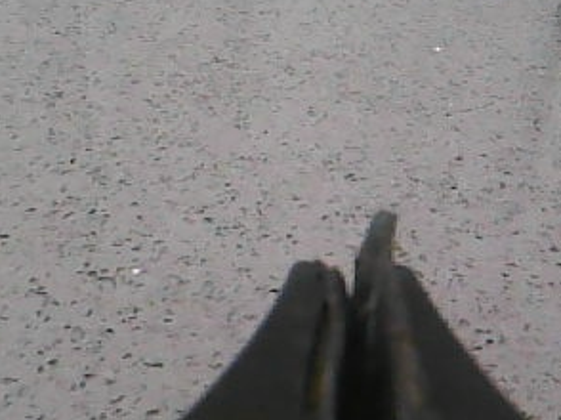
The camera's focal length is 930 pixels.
what's the real distance point column 556, row 81 to point column 506, row 102
a. 10 millimetres b. 19 millimetres c. 34 millimetres
Answer: c
how far behind point column 397, row 287, depth-wise, is point column 506, row 102?
a. 160 millimetres b. 345 millimetres c. 508 millimetres d. 235 millimetres
Answer: d
Compare the depth of point column 371, row 180 and point column 378, row 67; which is closer to the camera?
a. point column 378, row 67 b. point column 371, row 180
Answer: b
Does the gap between the lens and point column 502, row 182 exceed 200 millimetres?
a. Yes b. No
Answer: a
Tell me if point column 556, row 81 is beyond 600 millimetres from the camera.
a. No b. Yes
Answer: a
the depth at point column 437, row 260?
a. 545 millimetres b. 259 millimetres c. 1149 millimetres d. 2421 millimetres
Answer: b
So how far is point column 397, row 287 from point column 378, row 67?
a. 523 millimetres b. 134 millimetres c. 265 millimetres d. 68 millimetres
Answer: c
